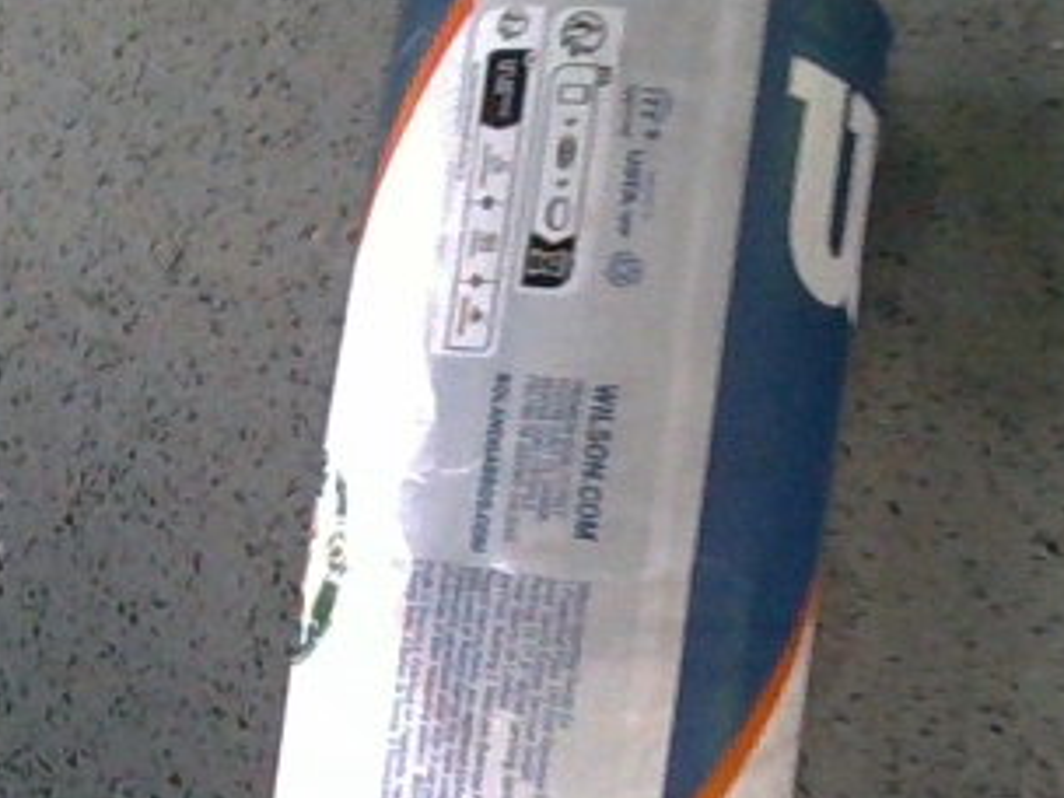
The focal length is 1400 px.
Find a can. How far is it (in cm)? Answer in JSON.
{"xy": [533, 789], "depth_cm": 17.5}
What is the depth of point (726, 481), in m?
0.181
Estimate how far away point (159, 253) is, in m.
0.284
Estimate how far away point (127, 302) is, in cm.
28.5
